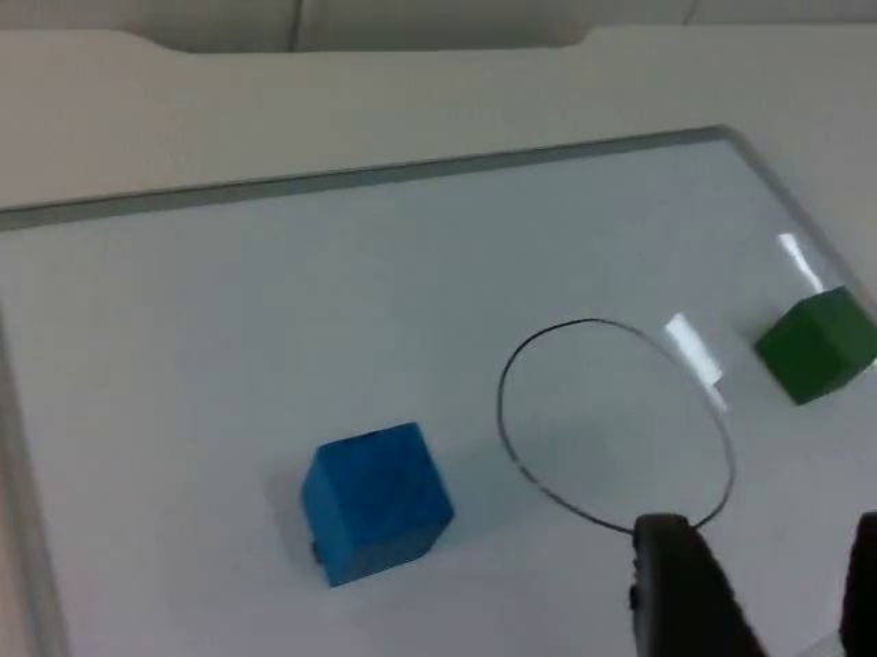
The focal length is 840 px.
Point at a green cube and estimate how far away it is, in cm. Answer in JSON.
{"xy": [817, 344], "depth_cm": 52.6}
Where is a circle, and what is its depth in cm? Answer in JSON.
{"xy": [614, 422], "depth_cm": 49.3}
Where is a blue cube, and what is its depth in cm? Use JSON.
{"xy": [377, 500], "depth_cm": 35.9}
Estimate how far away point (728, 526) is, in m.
0.475
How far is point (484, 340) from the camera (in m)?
0.501
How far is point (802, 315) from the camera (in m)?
0.531
